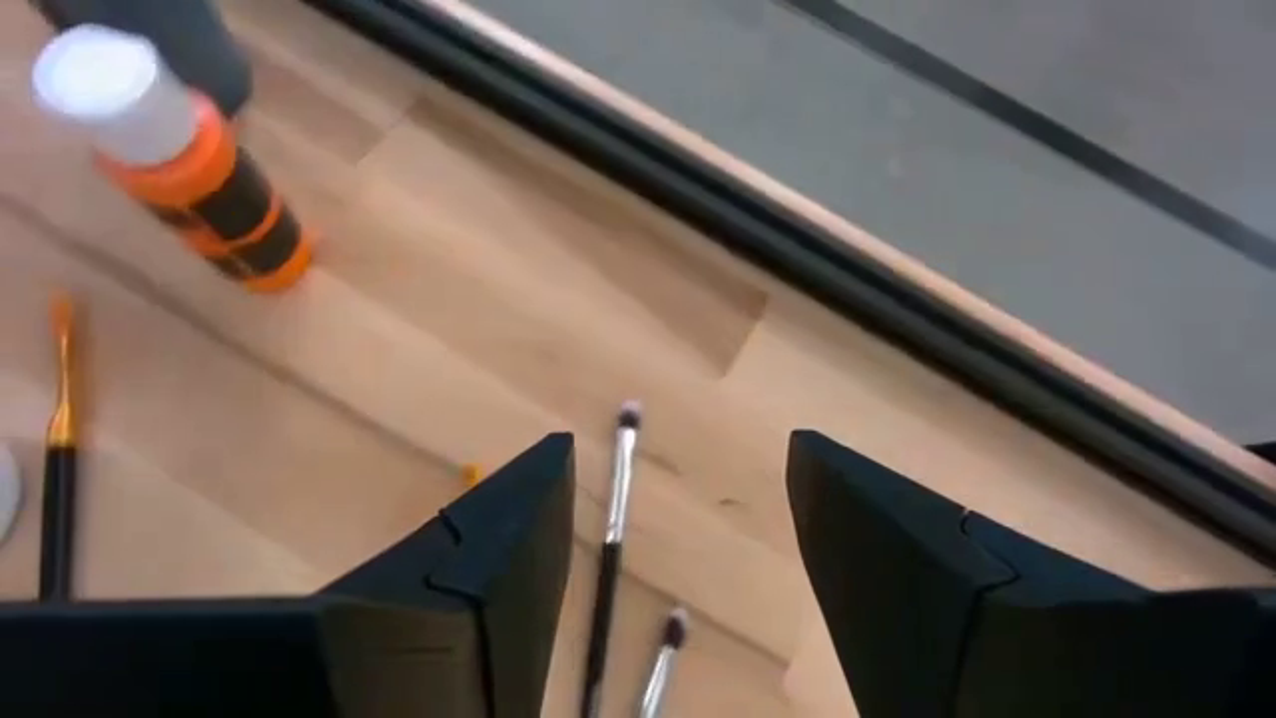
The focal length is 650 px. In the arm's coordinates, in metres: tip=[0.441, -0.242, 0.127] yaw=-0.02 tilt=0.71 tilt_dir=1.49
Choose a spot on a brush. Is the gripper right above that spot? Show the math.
Brush: at (615, 529)
Going straight down, the gripper lands at: (642, 531)
Offset right in the image ~ -0.010 m
Offset up in the image ~ 0.000 m
Image right, in the arm's axes = (cos(yaw), sin(yaw)) = (cos(-0.02), sin(-0.02)) = (1.000, -0.020)
Image up, in the arm's axes = (-sin(yaw), cos(yaw)) = (0.020, 1.000)
Move = offset right * image right + offset up * image up = -0.010 * (1.000, -0.020) + 0.000 * (0.020, 1.000) = (-0.010, 0.000) m
New position = tip + move = (0.441, -0.242) + (-0.010, 0.000) = (0.431, -0.242) m
Length of the move = sqrt((-0.010)**2 + 0.000**2) = 0.010 m
Lined up (within 0.02 m)? 0.010 < 0.02, so yes
